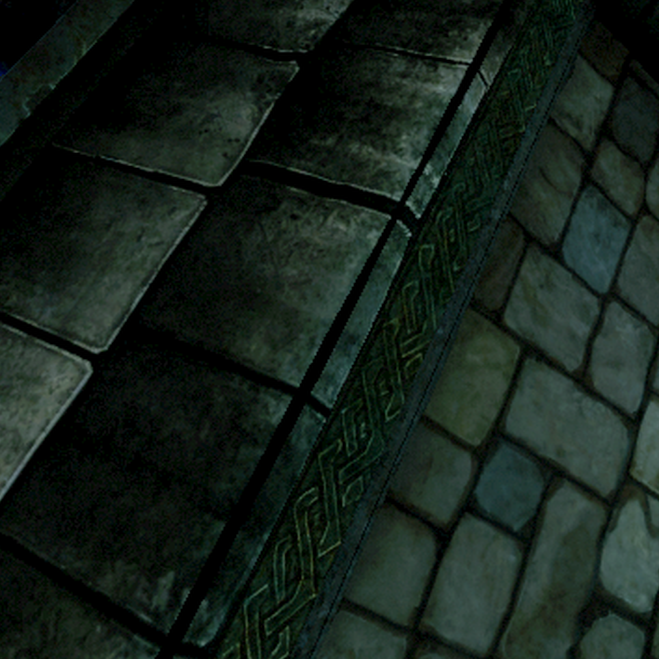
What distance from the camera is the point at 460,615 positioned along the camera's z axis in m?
1.94

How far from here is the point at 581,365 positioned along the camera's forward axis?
2.27m

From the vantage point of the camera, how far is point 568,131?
2.43m

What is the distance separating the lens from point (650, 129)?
265 cm

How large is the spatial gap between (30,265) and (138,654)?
47.9 inches

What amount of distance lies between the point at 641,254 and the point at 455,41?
1.26 meters

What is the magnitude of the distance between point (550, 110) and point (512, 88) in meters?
0.37

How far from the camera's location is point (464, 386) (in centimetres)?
206

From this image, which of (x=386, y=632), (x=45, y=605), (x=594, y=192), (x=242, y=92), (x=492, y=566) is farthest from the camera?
(x=594, y=192)

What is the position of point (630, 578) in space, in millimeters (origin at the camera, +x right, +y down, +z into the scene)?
(1158, 944, 2232)

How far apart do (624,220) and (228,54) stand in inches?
70.6

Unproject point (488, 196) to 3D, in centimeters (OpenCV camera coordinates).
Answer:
(54, -45, 194)

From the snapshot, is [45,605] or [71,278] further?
[71,278]

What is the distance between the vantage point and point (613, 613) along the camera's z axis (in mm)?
2175

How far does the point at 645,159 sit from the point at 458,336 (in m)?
1.41

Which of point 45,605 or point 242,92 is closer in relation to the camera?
point 45,605

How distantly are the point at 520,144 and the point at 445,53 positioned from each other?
0.42 metres

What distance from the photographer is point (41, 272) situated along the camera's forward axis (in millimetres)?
1971

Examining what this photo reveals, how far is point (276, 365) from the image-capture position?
5.38ft

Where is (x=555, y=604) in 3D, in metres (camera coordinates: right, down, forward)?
(0.81, 0.96, 2.09)

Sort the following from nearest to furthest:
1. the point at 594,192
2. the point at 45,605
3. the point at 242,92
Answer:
the point at 45,605 < the point at 242,92 < the point at 594,192

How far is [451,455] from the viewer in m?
2.00

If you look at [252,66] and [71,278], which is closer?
[71,278]
